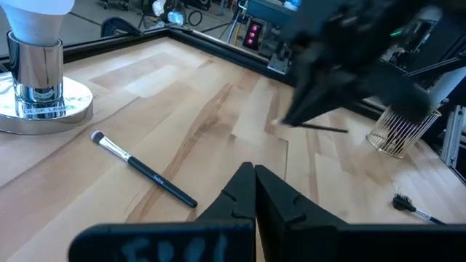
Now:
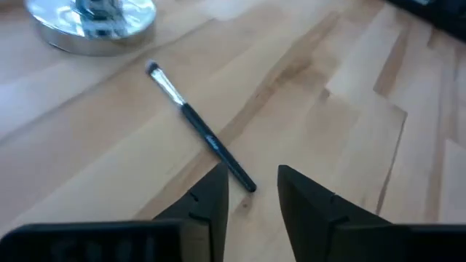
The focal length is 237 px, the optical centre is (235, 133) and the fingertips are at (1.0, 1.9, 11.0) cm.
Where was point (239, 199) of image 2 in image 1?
[187, 214]
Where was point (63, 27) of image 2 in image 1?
[9, 114]
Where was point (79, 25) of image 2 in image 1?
[23, 112]
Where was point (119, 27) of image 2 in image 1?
[62, 110]
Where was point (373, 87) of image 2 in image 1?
[264, 129]
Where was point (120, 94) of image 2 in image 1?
[71, 160]
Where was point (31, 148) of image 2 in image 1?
out of view
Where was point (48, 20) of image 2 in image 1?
out of view
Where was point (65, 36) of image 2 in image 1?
[14, 121]
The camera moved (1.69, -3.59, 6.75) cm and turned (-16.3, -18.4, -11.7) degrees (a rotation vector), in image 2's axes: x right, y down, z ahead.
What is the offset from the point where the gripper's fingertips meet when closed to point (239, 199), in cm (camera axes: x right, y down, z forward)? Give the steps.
Match in image 1: (187, 214)
Lens distortion: small
With the camera's turn undone = (187, 214) rotated by (16.3, 18.4, 11.7) degrees = (257, 140)
Disparity in y = 140 - 199 = -59 px
Pixels from centre = 140 - 133 = 7 px
Depth = (focal length * move down - pixels from centre * move ahead) / disparity = (237 * (-3.59) - 7 * 6.75) / (-59) = (-850.83 - 47.25) / (-59) = -898.08 / (-59) = 15.2 cm
Right of the camera = (x - centre x) * depth / focal length = (239 - 235) * 15.2 / 237 = 0.3 cm
Down from the camera = (y - centre y) * depth / focal length = (199 - 133) * 15.2 / 237 = 4.2 cm
Offset = (right, down, depth) - fingertips = (0.3, 4.2, 15.2) - (1.0, 1.9, 11.0) = (-0.7, 2.3, 4.2) cm
Would closing now pinch that exact spot? no
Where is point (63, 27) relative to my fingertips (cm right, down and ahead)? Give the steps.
Match in image 1: (9, 114)
Lens distortion: small
With the camera's turn undone = (9, 114) rotated by (16.3, 18.4, 11.7) degrees = (125, 20)
Disparity in x = 125 - 63 = 62 px
Pixels from centre = 125 - 235 = -110 px
Depth = (focal length * move right - pixels from centre * move ahead) / disparity = (237 * 1.69 - (-110) * 6.75) / 62 = (400.53 - (-742.5)) / 62 = 1143.03 / 62 = 18.4 cm
Right of the camera: about -13.5 cm
Down from the camera: about -8.4 cm
Offset = (right, down, depth) - fingertips = (-13.5, -8.4, 18.4) - (1.0, 1.9, 11.0) = (-14.5, -10.3, 7.4) cm
Would closing now pinch that exact spot? no
